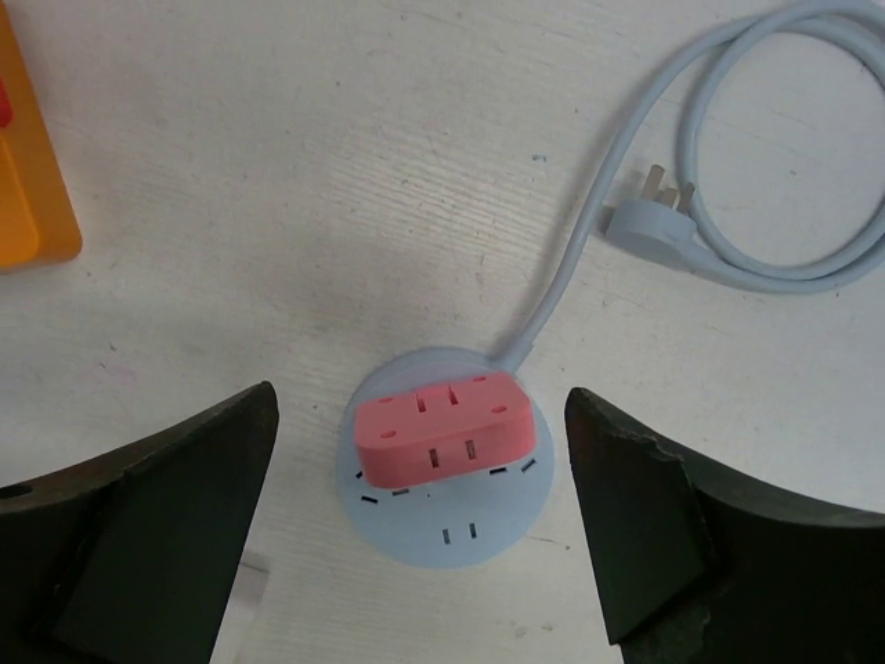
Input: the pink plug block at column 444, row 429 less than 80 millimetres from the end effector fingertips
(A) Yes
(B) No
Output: (A)
